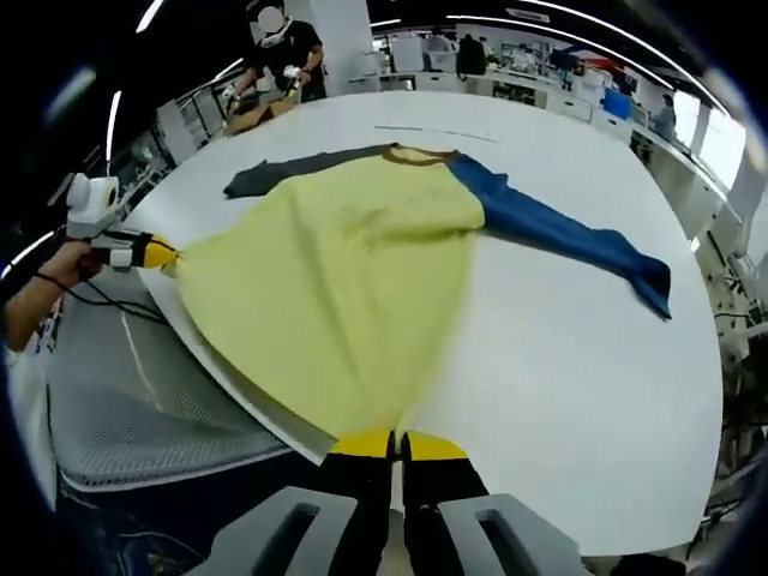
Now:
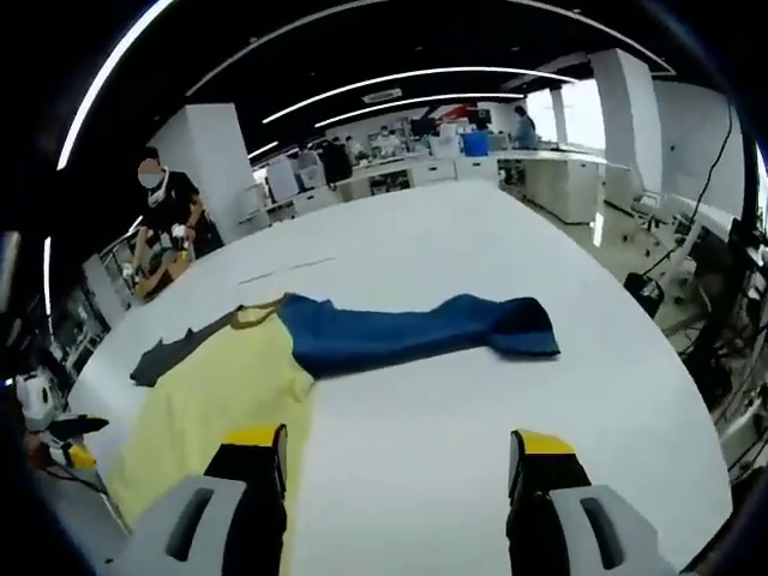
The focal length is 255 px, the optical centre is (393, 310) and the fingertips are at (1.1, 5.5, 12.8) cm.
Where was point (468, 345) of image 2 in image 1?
[618, 272]
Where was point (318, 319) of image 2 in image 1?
[494, 186]
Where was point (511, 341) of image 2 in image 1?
[646, 288]
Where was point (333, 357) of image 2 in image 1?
[510, 222]
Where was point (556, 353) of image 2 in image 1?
[668, 317]
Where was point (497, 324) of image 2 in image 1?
[640, 270]
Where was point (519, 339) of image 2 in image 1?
[650, 290]
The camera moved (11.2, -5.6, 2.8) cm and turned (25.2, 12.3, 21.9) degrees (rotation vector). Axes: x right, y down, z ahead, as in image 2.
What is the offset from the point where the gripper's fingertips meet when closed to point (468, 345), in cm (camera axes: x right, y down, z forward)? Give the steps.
Match in image 1: (618, 272)
Lens distortion: too large to triangulate
Depth by eye ~ 22.4 cm
Right of the camera ~ 6.8 cm
Down from the camera ~ 3.1 cm
From the fingertips = (right, down, depth) - fingertips = (6.8, 3.1, 22.4) - (1.1, 5.5, 12.8) = (5.7, -2.4, 9.6) cm
Would the fingertips close on that exact spot? no
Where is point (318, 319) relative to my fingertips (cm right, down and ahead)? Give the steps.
Match in image 1: (494, 186)
Lens distortion: too large to triangulate
Depth by eye ~ 31.1 cm
Right of the camera ~ -9.5 cm
Down from the camera ~ 1.1 cm
From the fingertips = (right, down, depth) - fingertips = (-9.5, 1.1, 31.1) - (1.1, 5.5, 12.8) = (-10.6, -4.4, 18.3) cm
Would the fingertips close on that exact spot? no
